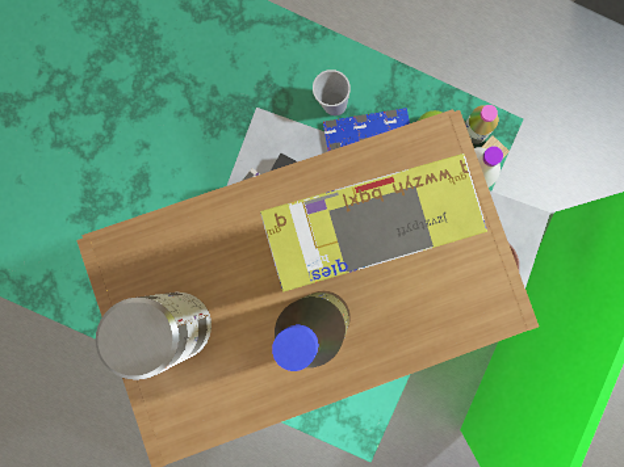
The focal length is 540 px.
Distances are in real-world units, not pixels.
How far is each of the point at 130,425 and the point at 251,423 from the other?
146.7 centimetres

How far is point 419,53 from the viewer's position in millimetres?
1885

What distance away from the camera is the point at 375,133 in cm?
114.5

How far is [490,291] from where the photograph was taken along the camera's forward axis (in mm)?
593

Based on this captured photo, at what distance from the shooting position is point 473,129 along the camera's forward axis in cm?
103.8

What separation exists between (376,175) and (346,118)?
567 mm

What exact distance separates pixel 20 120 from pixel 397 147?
3.113ft

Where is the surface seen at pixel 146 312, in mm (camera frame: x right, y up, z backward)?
(-146, -71, -520)

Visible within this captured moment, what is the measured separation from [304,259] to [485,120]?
0.701m

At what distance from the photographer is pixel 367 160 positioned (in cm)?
61.7

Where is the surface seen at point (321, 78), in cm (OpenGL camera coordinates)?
(2.1, 30.9, -108.6)

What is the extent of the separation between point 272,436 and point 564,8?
1811 mm

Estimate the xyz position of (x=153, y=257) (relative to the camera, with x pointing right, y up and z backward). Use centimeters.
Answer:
(-17.2, -2.6, -63.7)

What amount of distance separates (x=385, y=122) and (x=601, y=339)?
2.127 feet

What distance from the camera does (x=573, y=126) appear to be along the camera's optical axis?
1.810 m

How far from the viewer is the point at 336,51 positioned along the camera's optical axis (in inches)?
46.48

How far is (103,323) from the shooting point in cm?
52.4

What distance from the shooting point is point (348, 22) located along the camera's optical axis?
1919 millimetres
